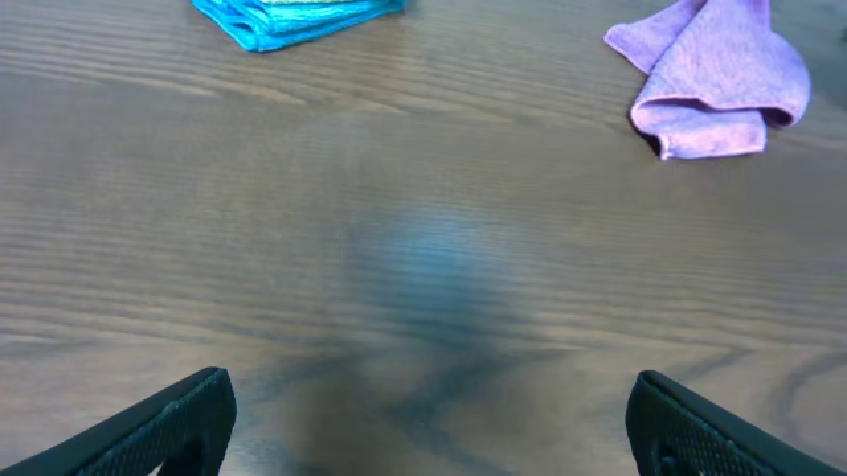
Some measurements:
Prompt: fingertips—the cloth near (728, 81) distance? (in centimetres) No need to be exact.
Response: 42 centimetres

